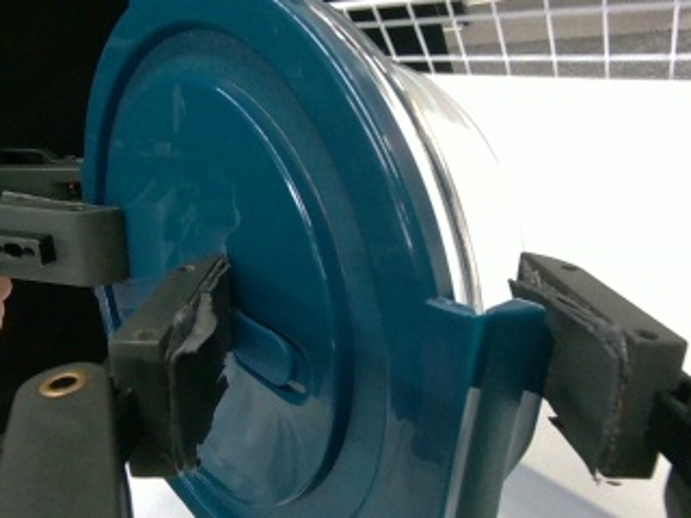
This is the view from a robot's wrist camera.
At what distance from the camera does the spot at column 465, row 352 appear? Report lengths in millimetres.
65 mm
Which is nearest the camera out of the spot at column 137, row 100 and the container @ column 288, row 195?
the container @ column 288, row 195
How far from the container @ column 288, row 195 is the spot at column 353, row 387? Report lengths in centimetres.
4 cm
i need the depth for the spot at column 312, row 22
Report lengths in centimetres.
7 cm
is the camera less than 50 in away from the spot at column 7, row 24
yes
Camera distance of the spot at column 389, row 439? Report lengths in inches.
3 in
